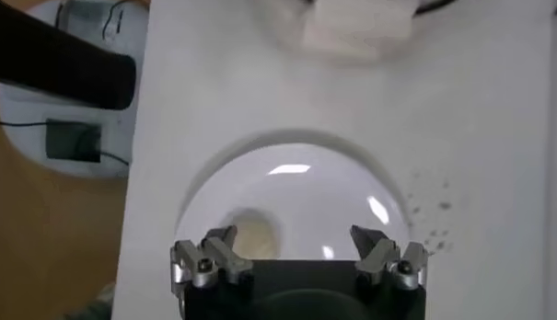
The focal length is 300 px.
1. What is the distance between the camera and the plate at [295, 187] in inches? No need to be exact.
16
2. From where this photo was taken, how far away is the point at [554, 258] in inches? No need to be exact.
16
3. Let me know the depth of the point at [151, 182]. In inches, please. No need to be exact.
17
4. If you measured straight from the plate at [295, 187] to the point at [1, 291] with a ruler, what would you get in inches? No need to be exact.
56
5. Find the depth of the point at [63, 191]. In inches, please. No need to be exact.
46
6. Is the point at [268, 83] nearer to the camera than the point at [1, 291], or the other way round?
point at [268, 83]
